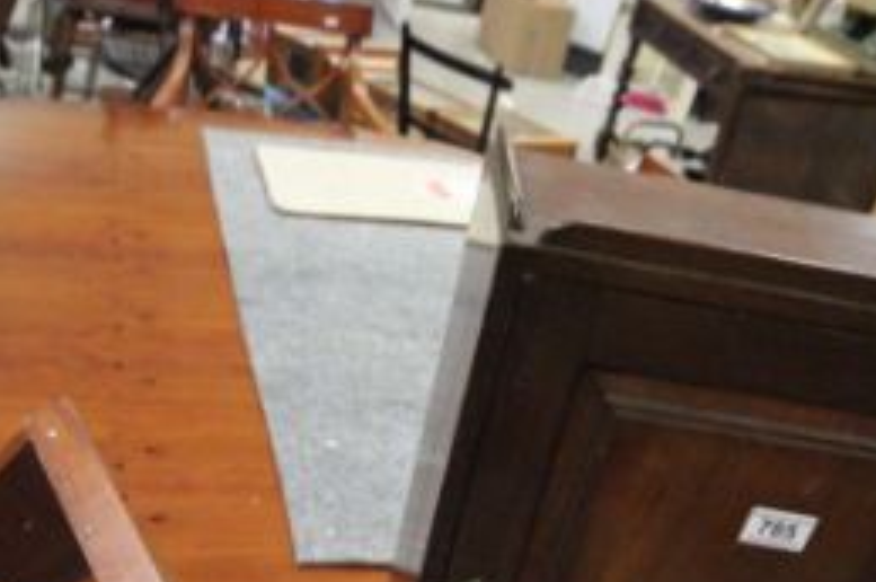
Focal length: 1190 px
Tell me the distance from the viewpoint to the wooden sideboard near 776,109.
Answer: The wooden sideboard near 776,109 sits about 2.61 metres away.
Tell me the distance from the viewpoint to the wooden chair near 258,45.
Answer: The wooden chair near 258,45 sits about 2.46 metres away.
